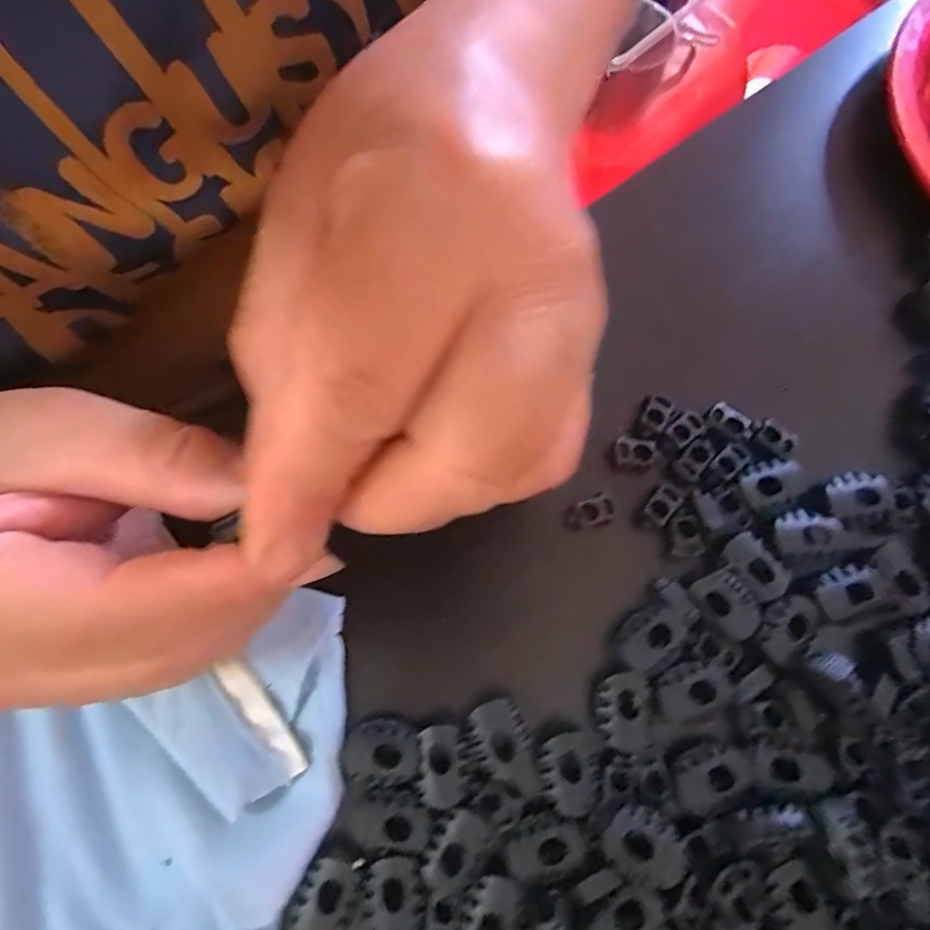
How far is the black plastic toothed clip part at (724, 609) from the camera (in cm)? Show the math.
Edges: (707, 576), (752, 636)
Real size ≈ 2.3 cm
Size in the image = √((752 - 707)² + (636 - 576)²) = 75 px
Focal length ≈ 540 px
Distance from the camera = focal length · real size / size in the image = 540 · 2.3 / 75 = 16.6 cm
